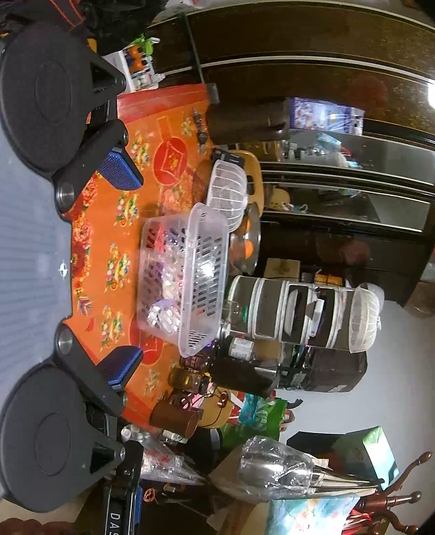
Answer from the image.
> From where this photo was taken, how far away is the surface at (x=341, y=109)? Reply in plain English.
Seen from the camera, the surface at (x=341, y=109) lies at a depth of 84.3 centimetres.
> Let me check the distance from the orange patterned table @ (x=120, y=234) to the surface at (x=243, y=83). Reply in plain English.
The segment joining the orange patterned table @ (x=120, y=234) and the surface at (x=243, y=83) has a length of 103.7 centimetres.
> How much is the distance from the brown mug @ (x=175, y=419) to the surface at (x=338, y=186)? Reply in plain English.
The brown mug @ (x=175, y=419) and the surface at (x=338, y=186) sit about 134.1 centimetres from each other.
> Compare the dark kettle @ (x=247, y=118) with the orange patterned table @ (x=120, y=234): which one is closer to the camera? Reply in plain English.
Comparing the dark kettle @ (x=247, y=118) with the orange patterned table @ (x=120, y=234), the nearer to the camera is the orange patterned table.
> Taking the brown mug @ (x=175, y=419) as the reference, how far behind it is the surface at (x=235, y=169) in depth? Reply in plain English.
The extra depth of the surface at (x=235, y=169) over the brown mug @ (x=175, y=419) is 9.7 centimetres.
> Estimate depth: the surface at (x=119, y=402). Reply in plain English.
The depth of the surface at (x=119, y=402) is 9.1 centimetres.
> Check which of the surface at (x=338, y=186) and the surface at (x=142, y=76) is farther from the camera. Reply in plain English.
Of the surface at (x=338, y=186) and the surface at (x=142, y=76), the one sitting further away is the surface at (x=338, y=186).
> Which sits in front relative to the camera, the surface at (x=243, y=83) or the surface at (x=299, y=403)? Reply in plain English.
When the surface at (x=243, y=83) and the surface at (x=299, y=403) are compared by distance to the camera, the closer is the surface at (x=243, y=83).
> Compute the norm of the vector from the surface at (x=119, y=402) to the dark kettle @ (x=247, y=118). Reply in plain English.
distance from the surface at (x=119, y=402) to the dark kettle @ (x=247, y=118) is roughly 80.6 centimetres
